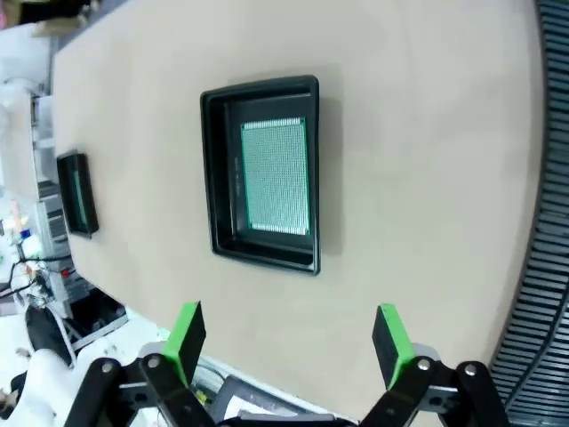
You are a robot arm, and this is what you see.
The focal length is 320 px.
distance camera the tray at (x=267, y=248)
(in meters) Reply in plain English.
Roughly 0.355 m from the viewpoint.
How far is the tray at (x=267, y=248) located from the rack at (x=538, y=268), in meters? Reply in plain English.
I'd say 0.276 m.
Tell me the distance from the camera to the rack at (x=538, y=268). (in meters) Reply in plain English.
It's roughly 0.202 m from the lens.
Next: the surface at (x=337, y=357) or the surface at (x=522, y=19), which is closer to the camera? Reply in plain English.
The surface at (x=522, y=19) is nearer.
How much distance separates the camera from the surface at (x=487, y=158), in meters? Reply in plain English.
Maybe 0.222 m.
distance from camera to the surface at (x=324, y=194), in meters? Reply in plain English.
Looks like 0.312 m.
